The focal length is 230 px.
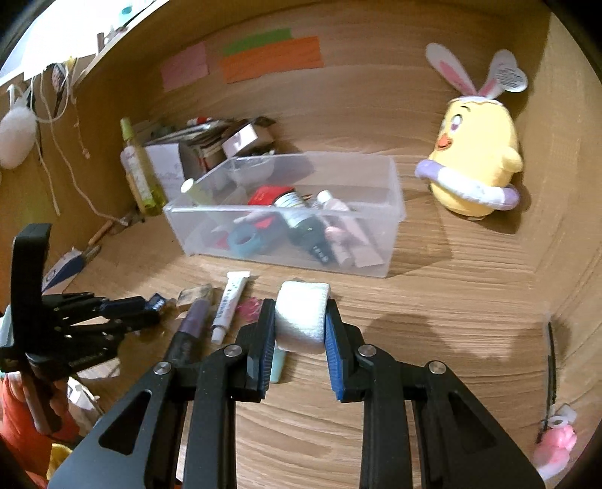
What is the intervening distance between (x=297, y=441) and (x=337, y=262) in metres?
0.163

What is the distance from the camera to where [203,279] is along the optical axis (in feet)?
0.837

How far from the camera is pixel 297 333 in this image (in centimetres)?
10.5

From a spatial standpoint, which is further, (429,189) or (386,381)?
(429,189)

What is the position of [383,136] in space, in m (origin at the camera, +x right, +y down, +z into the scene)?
(0.156, -0.204, 0.359)

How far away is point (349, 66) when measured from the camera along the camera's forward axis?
295 millimetres

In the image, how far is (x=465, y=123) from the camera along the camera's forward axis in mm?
199

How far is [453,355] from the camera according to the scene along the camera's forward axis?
0.142 m

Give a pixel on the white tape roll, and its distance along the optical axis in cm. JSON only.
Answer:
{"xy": [301, 318], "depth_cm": 10.6}

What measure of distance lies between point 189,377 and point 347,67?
44.1cm

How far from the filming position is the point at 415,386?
61 millimetres

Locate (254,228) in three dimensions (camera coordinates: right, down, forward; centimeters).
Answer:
(-4.1, -2.2, 22.6)

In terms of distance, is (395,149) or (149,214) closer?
(395,149)

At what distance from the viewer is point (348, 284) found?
8.73 inches

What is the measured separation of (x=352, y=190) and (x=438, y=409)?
31.7 centimetres

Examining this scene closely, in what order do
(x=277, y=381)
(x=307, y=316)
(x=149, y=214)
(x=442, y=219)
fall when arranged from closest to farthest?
(x=307, y=316) → (x=277, y=381) → (x=442, y=219) → (x=149, y=214)

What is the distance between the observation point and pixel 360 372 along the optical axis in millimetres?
69

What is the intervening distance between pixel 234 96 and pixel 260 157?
7.56 inches
